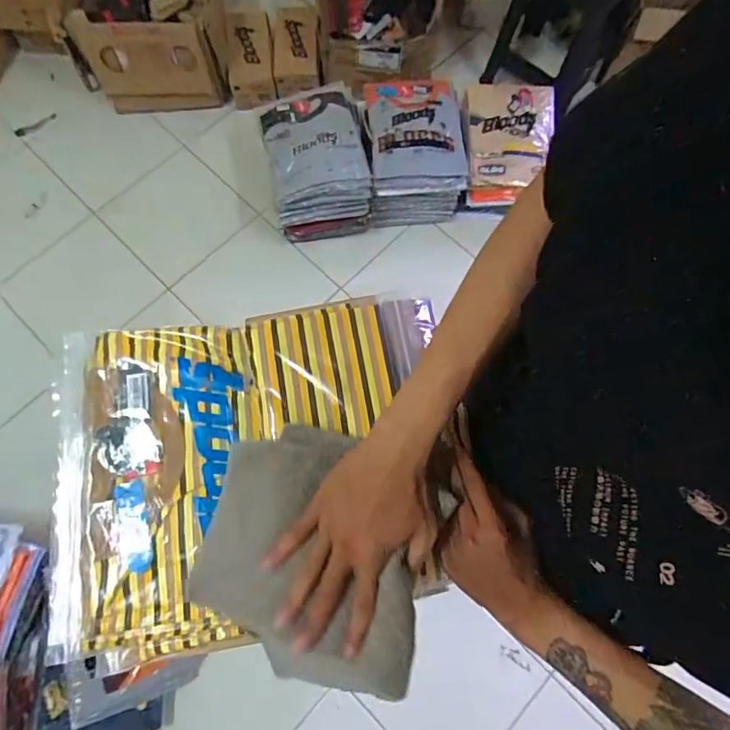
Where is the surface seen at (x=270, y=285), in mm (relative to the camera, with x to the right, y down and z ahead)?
(-306, -256, 1567)

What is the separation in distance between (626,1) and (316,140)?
987 mm

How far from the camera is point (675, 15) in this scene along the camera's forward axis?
148.9 cm

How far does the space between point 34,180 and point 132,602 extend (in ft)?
6.54

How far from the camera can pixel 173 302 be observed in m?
1.59

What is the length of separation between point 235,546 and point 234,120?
171.4 centimetres

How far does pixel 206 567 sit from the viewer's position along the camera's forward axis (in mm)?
441

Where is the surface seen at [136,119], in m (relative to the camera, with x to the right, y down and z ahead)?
(-0.924, -0.991, 1.962)

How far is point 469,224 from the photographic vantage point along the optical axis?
1.61 m

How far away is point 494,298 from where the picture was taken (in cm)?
41.2

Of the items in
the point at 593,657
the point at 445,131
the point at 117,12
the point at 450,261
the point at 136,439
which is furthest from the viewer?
the point at 117,12

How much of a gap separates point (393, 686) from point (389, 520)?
128mm

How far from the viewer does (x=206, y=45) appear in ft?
5.33

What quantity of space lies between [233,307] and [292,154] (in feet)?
1.61

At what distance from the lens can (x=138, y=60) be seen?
158.0 cm

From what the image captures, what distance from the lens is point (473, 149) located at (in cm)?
150.7

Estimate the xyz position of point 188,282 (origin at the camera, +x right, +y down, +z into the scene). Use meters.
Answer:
(-0.562, -0.263, 1.549)

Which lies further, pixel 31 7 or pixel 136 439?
pixel 31 7

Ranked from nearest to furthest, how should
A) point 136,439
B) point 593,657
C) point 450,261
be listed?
1. point 593,657
2. point 136,439
3. point 450,261

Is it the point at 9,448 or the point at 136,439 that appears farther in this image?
the point at 9,448

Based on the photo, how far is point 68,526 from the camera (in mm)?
456

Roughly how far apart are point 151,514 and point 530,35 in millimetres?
1871
